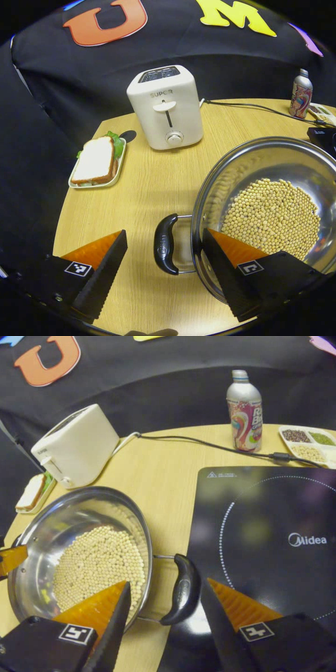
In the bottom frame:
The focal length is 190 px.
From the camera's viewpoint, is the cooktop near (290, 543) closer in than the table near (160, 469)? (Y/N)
Y
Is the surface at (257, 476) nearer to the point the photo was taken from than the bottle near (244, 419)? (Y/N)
Y
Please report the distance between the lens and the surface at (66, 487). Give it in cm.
40.3
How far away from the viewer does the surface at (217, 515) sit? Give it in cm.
21.4
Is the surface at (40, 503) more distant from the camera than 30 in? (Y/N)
N
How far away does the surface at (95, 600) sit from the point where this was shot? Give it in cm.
10.2
